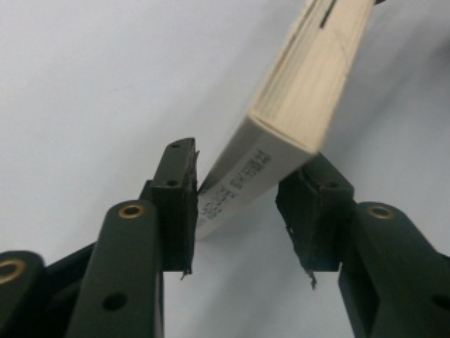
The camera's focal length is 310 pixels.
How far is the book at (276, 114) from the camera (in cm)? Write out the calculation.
Real span ≈ 1.9 cm
Edges: (251, 100), (321, 140)
Apparent span = √((321 - 251)² + (140 - 100)²) = 81 px
Distance from the camera = focal length × real span / apparent span = 310 × 1.9 / 81 = 7.3 cm
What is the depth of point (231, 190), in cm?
9.7
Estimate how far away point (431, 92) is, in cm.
22.6
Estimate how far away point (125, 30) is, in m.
0.264
